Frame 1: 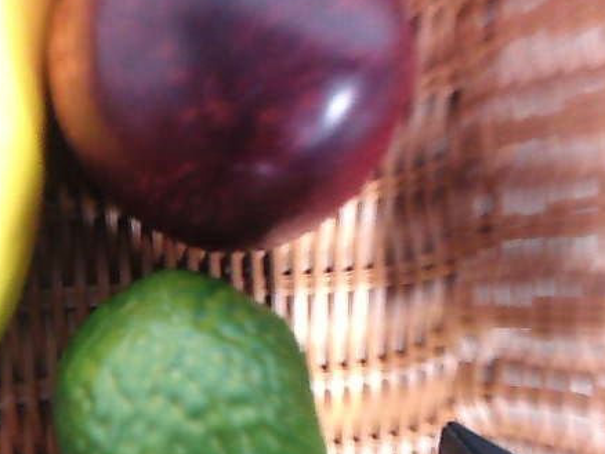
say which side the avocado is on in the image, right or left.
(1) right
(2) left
(2)
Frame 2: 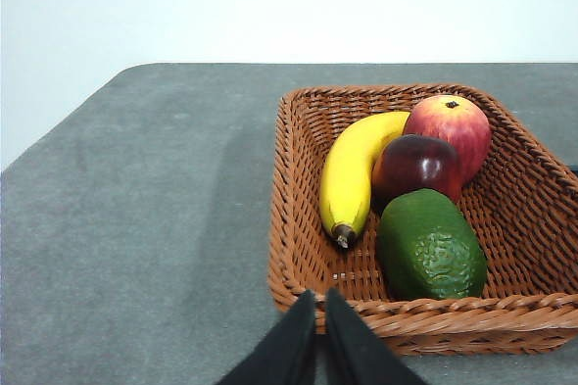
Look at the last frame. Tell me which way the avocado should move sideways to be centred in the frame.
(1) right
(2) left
(2)
